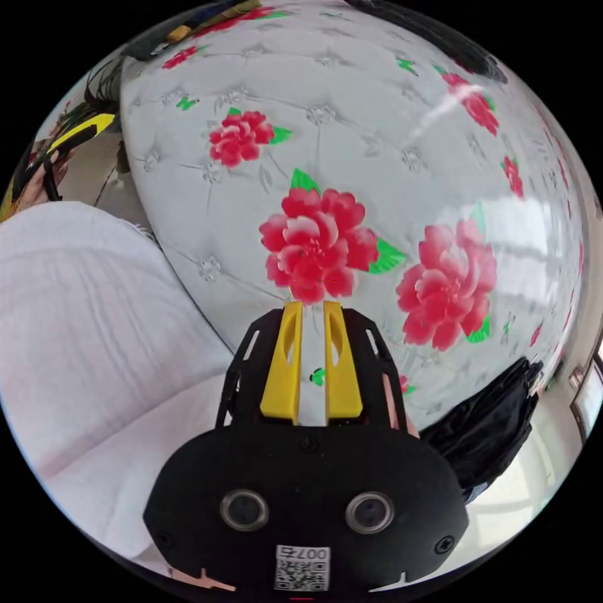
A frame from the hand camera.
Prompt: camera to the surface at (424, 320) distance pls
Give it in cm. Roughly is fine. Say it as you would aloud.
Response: Fourteen centimetres.

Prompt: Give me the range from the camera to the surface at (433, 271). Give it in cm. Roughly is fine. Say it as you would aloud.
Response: Twelve centimetres.

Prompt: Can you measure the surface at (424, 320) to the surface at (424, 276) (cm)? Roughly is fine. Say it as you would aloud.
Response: Four centimetres.

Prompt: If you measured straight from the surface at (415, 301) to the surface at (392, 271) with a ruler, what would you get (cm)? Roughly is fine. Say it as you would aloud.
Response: Four centimetres.

